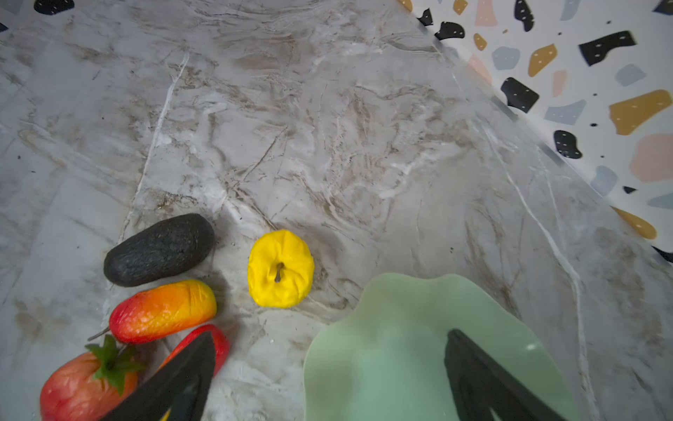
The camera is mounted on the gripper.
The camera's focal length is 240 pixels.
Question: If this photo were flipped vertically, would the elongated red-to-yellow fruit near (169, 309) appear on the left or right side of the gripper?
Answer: left

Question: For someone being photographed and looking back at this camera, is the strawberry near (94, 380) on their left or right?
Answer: right

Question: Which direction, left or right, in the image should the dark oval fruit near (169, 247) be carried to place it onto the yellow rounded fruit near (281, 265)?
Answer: right

